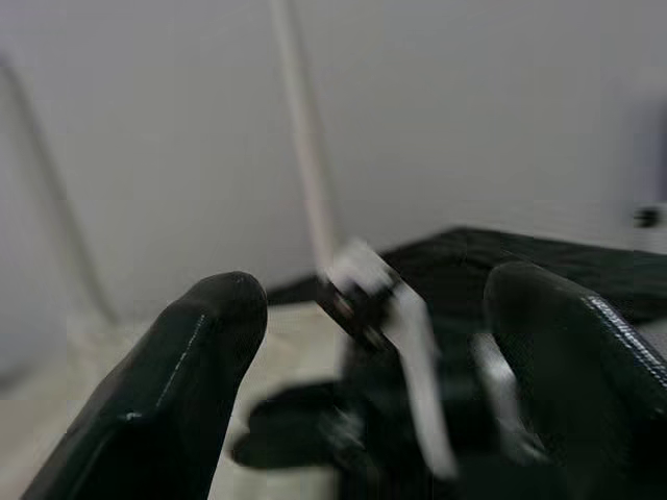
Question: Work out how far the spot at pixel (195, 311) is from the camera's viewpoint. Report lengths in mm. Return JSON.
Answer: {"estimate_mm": 71}

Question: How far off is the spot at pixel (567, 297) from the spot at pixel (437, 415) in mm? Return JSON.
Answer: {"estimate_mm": 113}

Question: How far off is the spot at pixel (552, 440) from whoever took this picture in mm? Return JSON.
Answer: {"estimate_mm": 74}

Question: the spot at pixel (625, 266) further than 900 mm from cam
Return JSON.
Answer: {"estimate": false}

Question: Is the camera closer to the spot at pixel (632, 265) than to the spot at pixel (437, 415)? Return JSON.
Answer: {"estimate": false}

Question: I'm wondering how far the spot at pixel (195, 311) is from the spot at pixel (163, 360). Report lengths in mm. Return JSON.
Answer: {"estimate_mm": 11}

